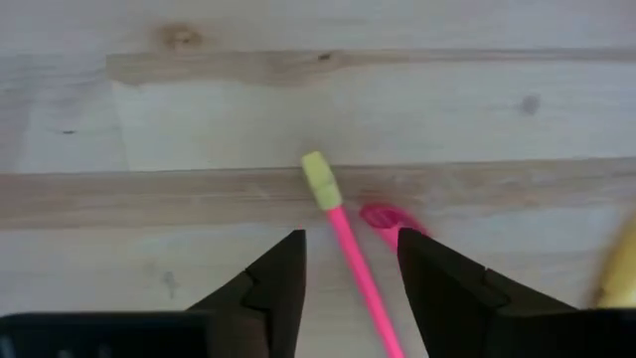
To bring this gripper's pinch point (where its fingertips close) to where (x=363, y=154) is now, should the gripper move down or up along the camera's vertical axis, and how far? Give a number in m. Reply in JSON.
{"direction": "up", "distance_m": 0.031}

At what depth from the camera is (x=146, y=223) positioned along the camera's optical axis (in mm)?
139

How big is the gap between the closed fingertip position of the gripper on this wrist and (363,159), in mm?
40

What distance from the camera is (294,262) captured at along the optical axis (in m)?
0.082

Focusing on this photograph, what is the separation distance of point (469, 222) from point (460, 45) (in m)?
0.076

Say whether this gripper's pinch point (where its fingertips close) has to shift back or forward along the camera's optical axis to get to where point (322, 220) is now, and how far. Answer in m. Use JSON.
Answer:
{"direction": "forward", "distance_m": 0.033}

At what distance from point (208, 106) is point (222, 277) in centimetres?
7.6

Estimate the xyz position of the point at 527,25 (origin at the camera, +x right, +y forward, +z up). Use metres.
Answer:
(0.082, 0.126, 0.062)

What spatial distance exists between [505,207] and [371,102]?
0.257ft

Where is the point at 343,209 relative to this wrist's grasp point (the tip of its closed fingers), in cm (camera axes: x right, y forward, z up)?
(0.0, 3.2, 0.7)

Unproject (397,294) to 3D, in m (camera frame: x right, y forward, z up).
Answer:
(0.037, 0.154, -0.054)

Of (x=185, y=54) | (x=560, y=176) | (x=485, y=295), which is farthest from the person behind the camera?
(x=560, y=176)

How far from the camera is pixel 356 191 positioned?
0.140m

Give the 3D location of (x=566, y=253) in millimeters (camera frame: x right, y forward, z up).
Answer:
(119, 153, -34)

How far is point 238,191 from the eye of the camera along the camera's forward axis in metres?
0.137

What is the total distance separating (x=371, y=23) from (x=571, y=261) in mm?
146

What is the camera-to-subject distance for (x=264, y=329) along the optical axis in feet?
0.187

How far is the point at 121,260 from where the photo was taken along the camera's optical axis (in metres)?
0.142

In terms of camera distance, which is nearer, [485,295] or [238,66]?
[485,295]

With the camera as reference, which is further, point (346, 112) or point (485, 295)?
point (346, 112)

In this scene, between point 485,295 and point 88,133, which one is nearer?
point 485,295

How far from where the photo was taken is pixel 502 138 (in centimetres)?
13.8

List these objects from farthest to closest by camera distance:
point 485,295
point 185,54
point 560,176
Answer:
point 560,176
point 185,54
point 485,295

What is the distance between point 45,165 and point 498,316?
0.165 m

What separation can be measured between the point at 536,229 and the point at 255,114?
0.138m

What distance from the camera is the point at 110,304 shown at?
148 millimetres

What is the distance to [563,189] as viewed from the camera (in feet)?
0.475
